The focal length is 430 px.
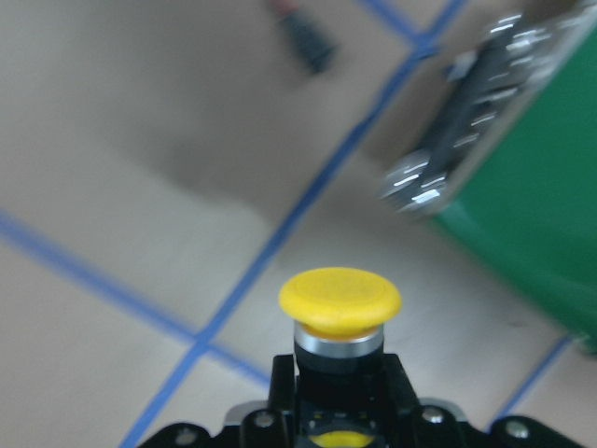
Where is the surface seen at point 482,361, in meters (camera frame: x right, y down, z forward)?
(0.141, 0.106, 0.336)

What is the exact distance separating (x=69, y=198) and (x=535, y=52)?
290 mm

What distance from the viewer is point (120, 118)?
0.262 metres

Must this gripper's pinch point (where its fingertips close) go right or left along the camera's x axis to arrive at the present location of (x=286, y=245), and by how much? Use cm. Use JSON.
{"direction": "left", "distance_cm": 2.2}

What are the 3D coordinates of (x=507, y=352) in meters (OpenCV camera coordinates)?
(0.161, 0.099, 0.337)

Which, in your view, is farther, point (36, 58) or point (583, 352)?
point (583, 352)

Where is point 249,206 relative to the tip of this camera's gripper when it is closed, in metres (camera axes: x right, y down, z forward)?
(-0.046, -0.070, 0.124)

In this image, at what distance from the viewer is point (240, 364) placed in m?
0.308

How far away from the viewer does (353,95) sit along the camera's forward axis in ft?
0.910

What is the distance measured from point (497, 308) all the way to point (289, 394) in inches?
9.84

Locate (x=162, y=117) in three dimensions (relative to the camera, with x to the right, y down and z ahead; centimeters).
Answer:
(-8.5, -6.7, 26.5)

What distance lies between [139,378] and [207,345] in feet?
0.170

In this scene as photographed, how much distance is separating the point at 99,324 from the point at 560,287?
292 mm

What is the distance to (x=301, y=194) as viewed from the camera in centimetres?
28.7

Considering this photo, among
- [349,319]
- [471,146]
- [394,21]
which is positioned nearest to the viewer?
[349,319]

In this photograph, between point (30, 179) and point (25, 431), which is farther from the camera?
point (25, 431)

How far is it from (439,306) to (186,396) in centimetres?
19.5

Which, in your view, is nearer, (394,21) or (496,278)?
(394,21)

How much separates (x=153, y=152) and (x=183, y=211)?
41 mm

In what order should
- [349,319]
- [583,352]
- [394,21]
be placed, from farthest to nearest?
1. [583,352]
2. [394,21]
3. [349,319]

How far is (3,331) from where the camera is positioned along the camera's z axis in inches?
11.02

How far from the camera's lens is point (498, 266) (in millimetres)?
267

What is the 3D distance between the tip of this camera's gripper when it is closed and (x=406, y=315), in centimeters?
17.1

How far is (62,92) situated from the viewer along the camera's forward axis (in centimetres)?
25.4

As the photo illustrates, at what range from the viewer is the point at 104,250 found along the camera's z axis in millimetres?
278

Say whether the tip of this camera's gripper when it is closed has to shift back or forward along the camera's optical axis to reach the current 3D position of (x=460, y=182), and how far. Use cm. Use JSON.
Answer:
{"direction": "forward", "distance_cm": 8.1}

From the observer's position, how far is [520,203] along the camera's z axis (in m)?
0.238
